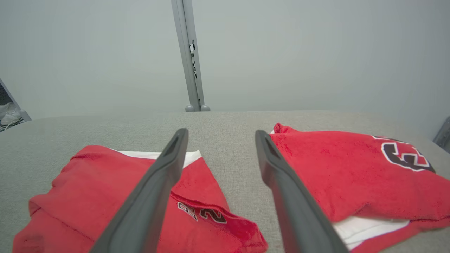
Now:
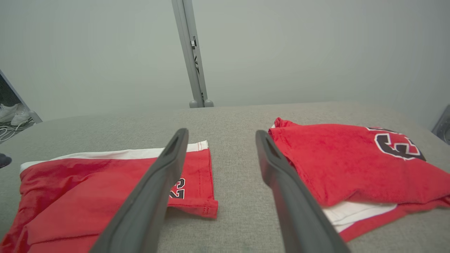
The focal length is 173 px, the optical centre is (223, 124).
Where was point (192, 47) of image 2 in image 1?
[191, 51]
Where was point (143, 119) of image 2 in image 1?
[135, 121]
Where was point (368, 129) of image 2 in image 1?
[374, 137]
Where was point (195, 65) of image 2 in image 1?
[193, 70]
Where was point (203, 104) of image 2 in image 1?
[199, 110]
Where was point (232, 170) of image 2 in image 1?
[227, 178]
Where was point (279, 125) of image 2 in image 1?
[278, 131]
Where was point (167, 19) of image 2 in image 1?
[166, 22]
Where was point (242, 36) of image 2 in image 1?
[241, 41]
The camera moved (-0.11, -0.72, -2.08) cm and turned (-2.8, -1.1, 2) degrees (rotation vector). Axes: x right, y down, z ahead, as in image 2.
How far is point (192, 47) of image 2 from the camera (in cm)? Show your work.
Match in image 1: (191, 51)
Lens distortion: small
Without the rotation = (191, 51) rotated by (2.8, 1.1, -2) degrees = (191, 42)
Disparity in y = 42 − 47 = -5 px, too small to triangulate
Depth by eye ≈ 65.1 cm
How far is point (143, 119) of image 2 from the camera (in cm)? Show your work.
Match in image 1: (135, 121)
Lens distortion: small
Without the rotation = (135, 121) rotated by (2.8, 1.1, -2) degrees = (139, 116)
Disparity in x = 139 − 143 = -4 px, too small to triangulate
Depth by eye ≈ 43.7 cm
